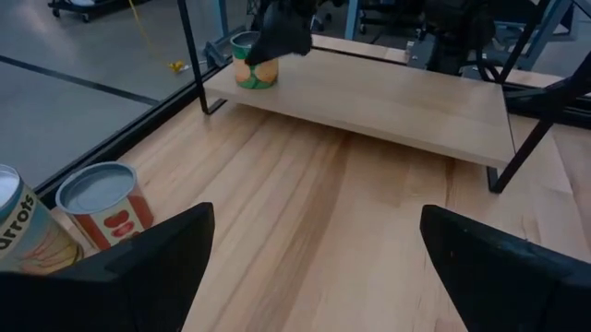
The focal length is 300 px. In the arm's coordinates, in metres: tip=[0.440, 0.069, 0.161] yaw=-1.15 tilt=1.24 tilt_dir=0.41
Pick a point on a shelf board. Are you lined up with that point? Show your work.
Shelf board: pixel (397, 101)
Spot straight below the gripper: below the picture
Offset right in the picture ~ 0.127 m
Offset up in the picture ~ 0.298 m
Picture right, in the arm's axes = (cos(yaw), sin(yaw)) = (cos(-1.15), sin(-1.15)) = (0.408, -0.913)
Picture up, in the arm's axes = (-sin(yaw), cos(yaw)) = (0.913, 0.408)
Move = offset right * picture right + offset up * picture up = 0.127 * (0.408, -0.913) + 0.298 * (0.913, 0.408) = (0.324, 0.006) m
Target = tip + move = (0.440, 0.069) + (0.324, 0.006) = (0.764, 0.075) m
Distance to move = sqrt(0.324**2 + 0.006**2) = 0.324 m
Lined up (within 0.02 m)? 0.324 >= 0.02, so no
